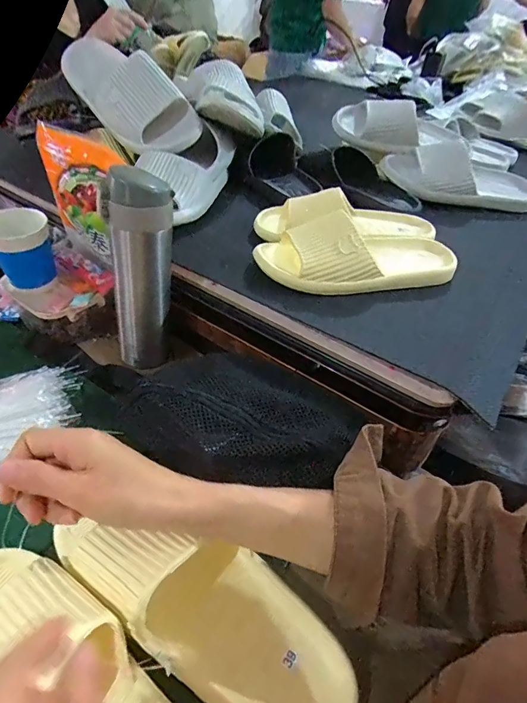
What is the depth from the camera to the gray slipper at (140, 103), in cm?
59.4
